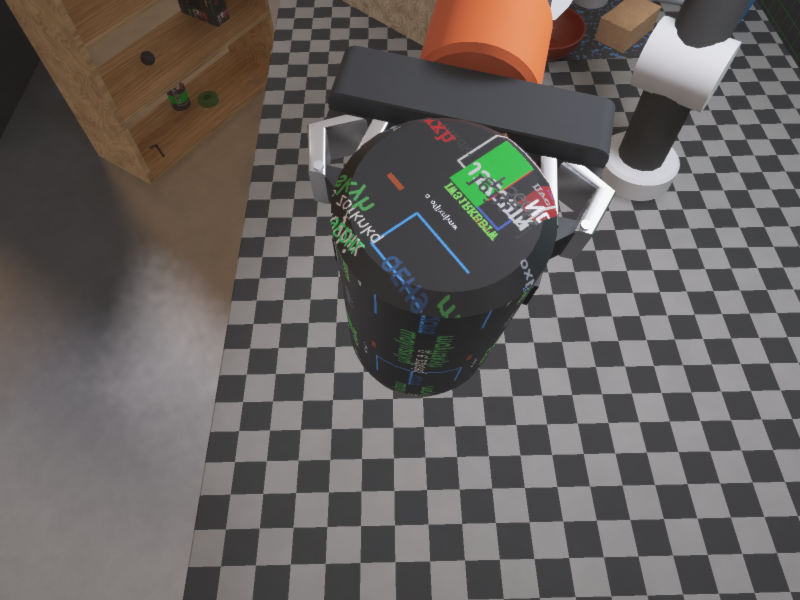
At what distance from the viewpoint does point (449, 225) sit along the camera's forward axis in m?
0.175

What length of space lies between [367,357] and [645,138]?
0.546 m

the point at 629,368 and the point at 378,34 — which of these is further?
the point at 378,34

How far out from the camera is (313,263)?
0.669 meters

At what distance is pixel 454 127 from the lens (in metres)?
0.188

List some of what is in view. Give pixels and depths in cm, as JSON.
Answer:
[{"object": "jar", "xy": [437, 248], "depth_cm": 17.2}]

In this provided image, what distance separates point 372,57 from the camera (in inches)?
10.43

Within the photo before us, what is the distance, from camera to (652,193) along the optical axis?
703mm

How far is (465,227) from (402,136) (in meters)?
0.038

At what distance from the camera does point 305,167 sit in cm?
75.3

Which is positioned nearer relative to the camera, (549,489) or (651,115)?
(549,489)

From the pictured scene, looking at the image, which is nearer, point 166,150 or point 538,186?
point 538,186

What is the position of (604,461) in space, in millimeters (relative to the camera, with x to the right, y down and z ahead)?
(195, 154, 543)

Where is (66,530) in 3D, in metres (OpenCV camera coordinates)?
(-0.763, 0.527, 1.304)

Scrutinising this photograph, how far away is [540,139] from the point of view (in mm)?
253

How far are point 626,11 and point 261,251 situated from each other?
66.8cm

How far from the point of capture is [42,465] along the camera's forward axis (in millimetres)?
1383

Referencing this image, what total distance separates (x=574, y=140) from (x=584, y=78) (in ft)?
2.225
